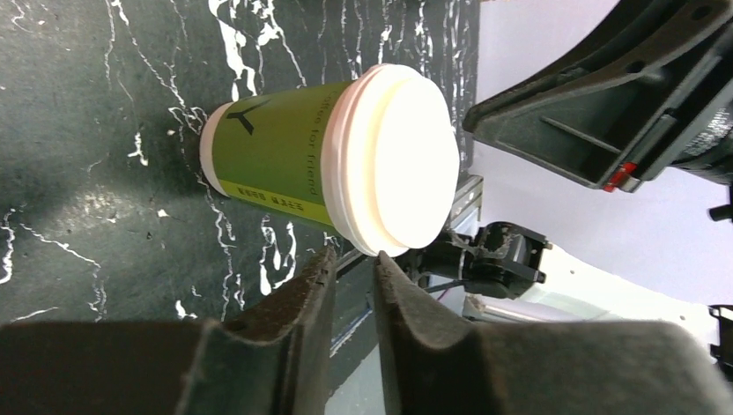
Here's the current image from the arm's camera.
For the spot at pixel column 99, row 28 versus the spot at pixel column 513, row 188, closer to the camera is the spot at pixel column 99, row 28.
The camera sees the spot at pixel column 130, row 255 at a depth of 7 inches.
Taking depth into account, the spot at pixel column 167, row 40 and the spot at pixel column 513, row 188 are 26 inches apart.
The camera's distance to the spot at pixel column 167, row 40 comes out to 7 inches.
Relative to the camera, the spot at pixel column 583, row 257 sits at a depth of 28 inches.
